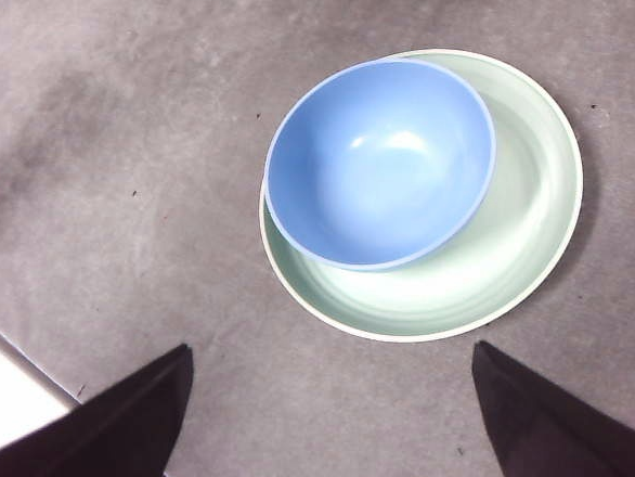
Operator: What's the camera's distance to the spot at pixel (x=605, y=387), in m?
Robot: 0.253 m
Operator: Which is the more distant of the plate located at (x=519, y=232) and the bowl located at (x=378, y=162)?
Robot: the bowl
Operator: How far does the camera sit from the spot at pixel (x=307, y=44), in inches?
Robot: 16.0 in
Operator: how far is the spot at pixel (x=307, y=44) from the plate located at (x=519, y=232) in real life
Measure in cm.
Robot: 23.5 cm
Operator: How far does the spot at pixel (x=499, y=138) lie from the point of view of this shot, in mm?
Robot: 319 mm
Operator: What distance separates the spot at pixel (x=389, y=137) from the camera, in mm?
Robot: 345 mm
